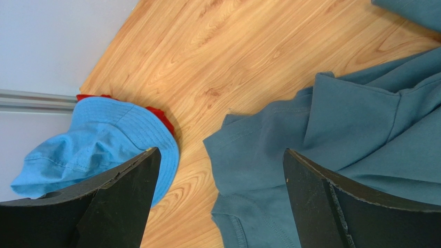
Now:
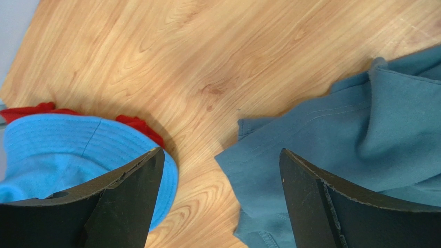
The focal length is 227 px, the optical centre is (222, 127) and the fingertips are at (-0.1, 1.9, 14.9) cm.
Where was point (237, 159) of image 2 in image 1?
[218, 143]
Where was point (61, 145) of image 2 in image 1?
[104, 118]
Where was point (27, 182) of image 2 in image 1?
[76, 136]
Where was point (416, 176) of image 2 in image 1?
[342, 163]
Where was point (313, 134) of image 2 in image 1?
[271, 124]
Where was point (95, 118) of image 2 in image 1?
[131, 104]
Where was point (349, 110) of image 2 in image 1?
[303, 110]
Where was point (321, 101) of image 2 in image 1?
[285, 102]
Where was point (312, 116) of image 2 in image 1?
[273, 111]
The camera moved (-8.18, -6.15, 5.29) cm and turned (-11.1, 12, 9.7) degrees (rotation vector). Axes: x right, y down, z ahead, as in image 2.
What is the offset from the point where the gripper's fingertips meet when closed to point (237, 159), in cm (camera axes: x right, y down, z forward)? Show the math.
In image 1: (218, 143)
Lens distortion: small
Without the rotation = (218, 143) rotated by (11.1, -12, -9.7) degrees = (169, 103)
Disparity in x = 169 − 237 = -68 px
Pixels from centre = 169 − 222 = -53 px
Depth = (focal length × move right − pixels from centre × move ahead) ÷ disparity = (227 × (-8.18) − (-53) × 5.29) ÷ (-68) = (-1856.86 − (-280.37)) ÷ (-68) = -1576.49 ÷ (-68) = 23.2 cm
Right of the camera = (x − centre x) × depth ÷ focal length = (237 − 222) × 23.2 ÷ 227 = 1.5 cm
Down from the camera = (y − centre y) × depth ÷ focal length = (159 − 127) × 23.2 ÷ 227 = 3.3 cm
Offset = (right, down, depth) − fingertips = (1.5, 3.3, 23.2) − (-0.1, 1.9, 14.9) = (1.6, 1.4, 8.3) cm
Between the fingers? no
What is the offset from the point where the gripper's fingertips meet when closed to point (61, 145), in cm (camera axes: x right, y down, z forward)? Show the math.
In image 1: (104, 118)
Lens distortion: small
Without the rotation = (104, 118) rotated by (11.1, -12, -9.7) degrees = (28, 97)
Disparity in y = 97 − 145 = -48 px
Pixels from centre = 97 − 127 = -30 px
Depth = (focal length × move down − pixels from centre × move ahead) ÷ disparity = (227 × (-6.15) − (-30) × 5.29) ÷ (-48) = (-1396.05 − (-158.7)) ÷ (-48) = -1237.35 ÷ (-48) = 25.8 cm
Right of the camera ≈ -18.6 cm
Down from the camera ≈ 2.2 cm
Offset = (right, down, depth) − fingertips = (-18.6, 2.2, 25.8) − (-0.1, 1.9, 14.9) = (-18.5, 0.3, 10.9) cm
Between the fingers? no
